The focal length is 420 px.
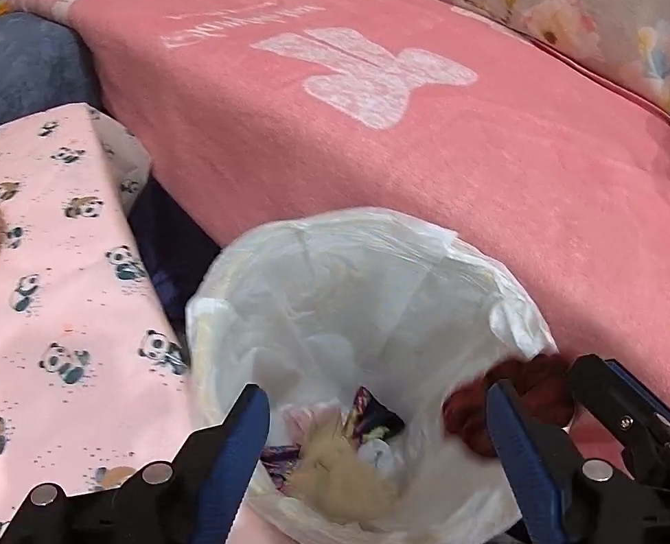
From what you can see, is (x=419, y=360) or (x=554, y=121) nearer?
(x=419, y=360)

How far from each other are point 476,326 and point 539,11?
773 mm

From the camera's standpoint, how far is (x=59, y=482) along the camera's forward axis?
0.590 feet

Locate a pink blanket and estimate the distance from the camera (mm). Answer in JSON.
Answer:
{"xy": [443, 140], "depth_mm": 396}

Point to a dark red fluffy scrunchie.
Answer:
(526,392)

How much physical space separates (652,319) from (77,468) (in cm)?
45.7

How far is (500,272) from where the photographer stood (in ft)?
1.063

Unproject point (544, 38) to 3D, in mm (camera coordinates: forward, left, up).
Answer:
(740, -444, 519)

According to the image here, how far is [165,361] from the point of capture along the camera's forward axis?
9.64 inches

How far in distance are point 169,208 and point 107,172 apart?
0.924 ft

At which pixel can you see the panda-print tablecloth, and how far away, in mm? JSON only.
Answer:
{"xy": [31, 381], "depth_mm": 212}

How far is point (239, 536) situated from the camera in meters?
0.187

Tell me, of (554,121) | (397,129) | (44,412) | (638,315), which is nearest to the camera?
(44,412)

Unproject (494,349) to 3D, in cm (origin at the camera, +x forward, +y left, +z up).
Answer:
(31.8, -12.7, -6.2)

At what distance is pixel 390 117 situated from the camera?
1.314 feet

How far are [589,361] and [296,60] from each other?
0.429 m

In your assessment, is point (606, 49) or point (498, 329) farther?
point (606, 49)

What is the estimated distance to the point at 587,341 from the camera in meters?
0.310

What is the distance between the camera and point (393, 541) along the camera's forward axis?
18.3 cm

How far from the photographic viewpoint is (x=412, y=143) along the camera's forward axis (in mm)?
378

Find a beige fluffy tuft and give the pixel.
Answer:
[333,480]

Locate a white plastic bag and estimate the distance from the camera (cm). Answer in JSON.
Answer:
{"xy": [347, 237], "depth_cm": 34.0}
